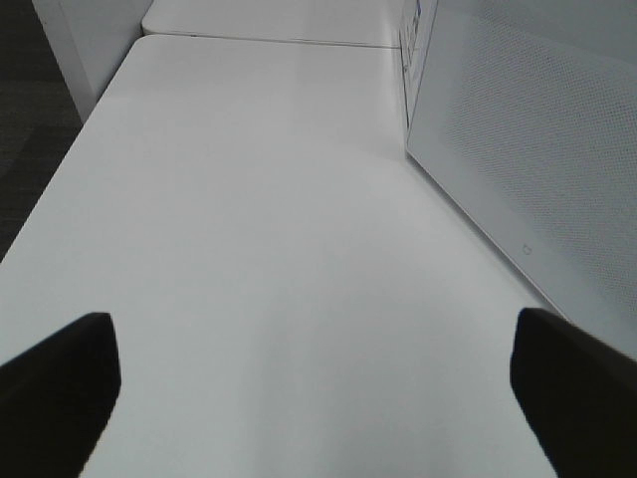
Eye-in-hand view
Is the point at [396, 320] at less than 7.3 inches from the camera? no
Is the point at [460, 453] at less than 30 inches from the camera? yes
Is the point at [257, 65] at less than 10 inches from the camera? no
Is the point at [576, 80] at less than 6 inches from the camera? no
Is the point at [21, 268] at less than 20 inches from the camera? yes
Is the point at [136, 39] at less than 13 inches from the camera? no
